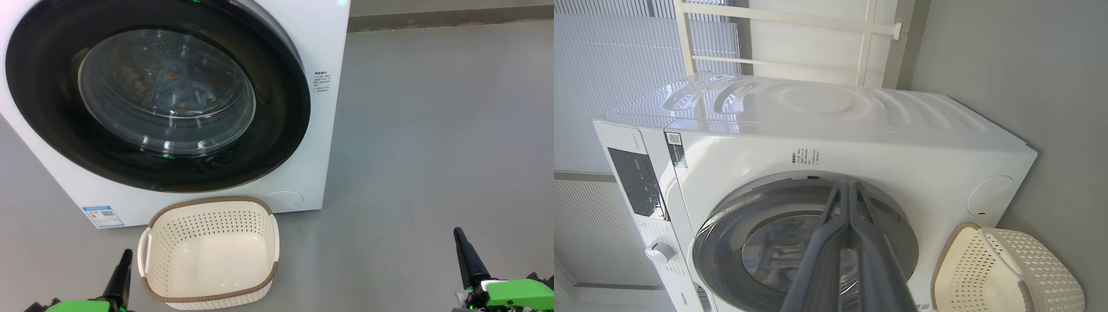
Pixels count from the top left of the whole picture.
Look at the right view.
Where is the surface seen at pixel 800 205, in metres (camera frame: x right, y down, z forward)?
(-0.051, 0.083, 0.407)

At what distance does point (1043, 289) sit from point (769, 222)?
1.450ft

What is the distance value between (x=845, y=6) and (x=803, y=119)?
2.818ft

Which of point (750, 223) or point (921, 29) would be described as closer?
point (750, 223)

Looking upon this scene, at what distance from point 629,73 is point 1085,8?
1.70 m

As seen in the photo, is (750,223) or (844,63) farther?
(844,63)

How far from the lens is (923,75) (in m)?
0.99

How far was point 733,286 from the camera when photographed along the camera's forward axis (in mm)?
507

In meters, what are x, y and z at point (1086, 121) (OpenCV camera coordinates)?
(0.423, -0.057, 0.353)

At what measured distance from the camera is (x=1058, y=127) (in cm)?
40.4

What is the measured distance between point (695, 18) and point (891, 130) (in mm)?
1083

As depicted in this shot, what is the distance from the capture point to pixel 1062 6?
1.271 feet

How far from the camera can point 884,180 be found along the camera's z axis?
1.458 feet

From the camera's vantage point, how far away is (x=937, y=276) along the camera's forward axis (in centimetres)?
58.2

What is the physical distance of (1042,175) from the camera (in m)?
0.43

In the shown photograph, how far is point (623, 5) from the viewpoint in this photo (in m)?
1.06

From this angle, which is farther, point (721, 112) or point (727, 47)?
point (727, 47)
